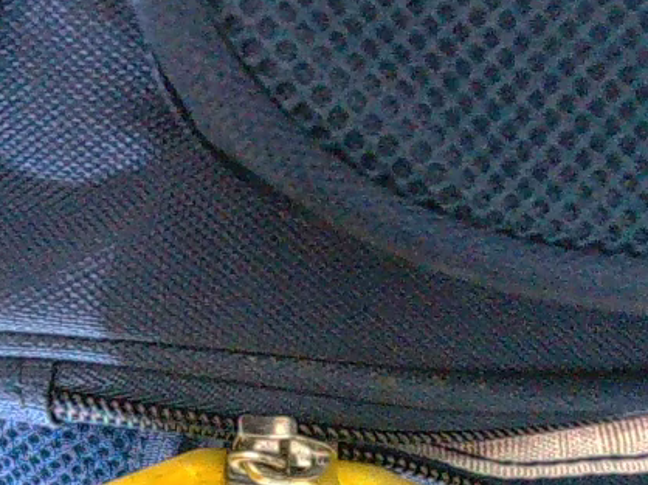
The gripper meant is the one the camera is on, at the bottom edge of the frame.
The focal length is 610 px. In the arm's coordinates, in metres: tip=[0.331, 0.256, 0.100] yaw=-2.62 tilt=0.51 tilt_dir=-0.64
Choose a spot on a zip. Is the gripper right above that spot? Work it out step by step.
Zip: pixel (365, 447)
Spot straight below the gripper: (269, 479)
Error right in the picture ≈ 0.015 m
Error up in the picture ≈ 0.006 m
Picture right, in the arm's axes = (cos(yaw), sin(yaw)) = (cos(-2.62), sin(-2.62)) = (-0.867, -0.498)
Picture up, in the arm's axes = (-sin(yaw), cos(yaw)) = (0.498, -0.867)
Move = error right · picture right + error up · picture up = 0.015 · (-0.867, -0.498) + 0.006 · (0.498, -0.867) = (-0.010, -0.013) m
Target = tip + move = (0.331, 0.256) + (-0.010, -0.013) = (0.321, 0.243) m
Distance to move = √((-0.010)² + (-0.013)²) = 0.016 m
Lined up (within 0.02 m)? 0.016 < 0.02, so yes
